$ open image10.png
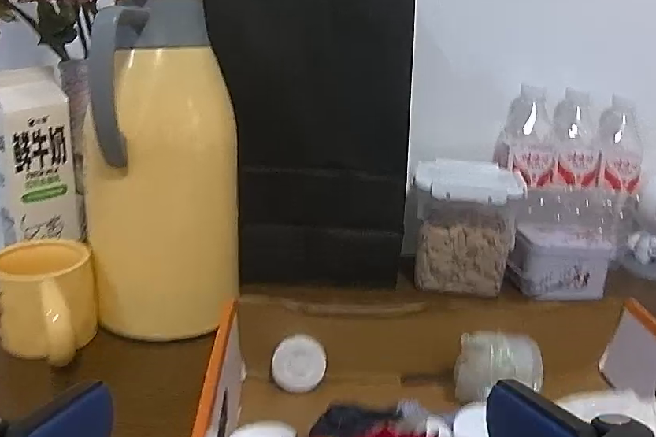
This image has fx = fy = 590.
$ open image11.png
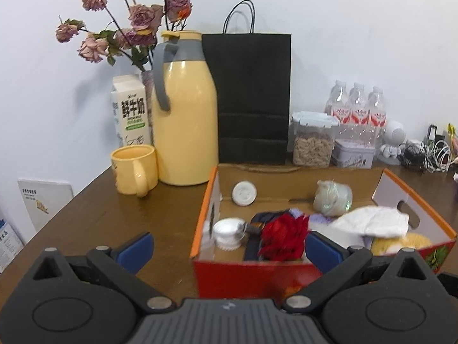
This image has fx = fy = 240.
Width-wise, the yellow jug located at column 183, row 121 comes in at 13 cm.
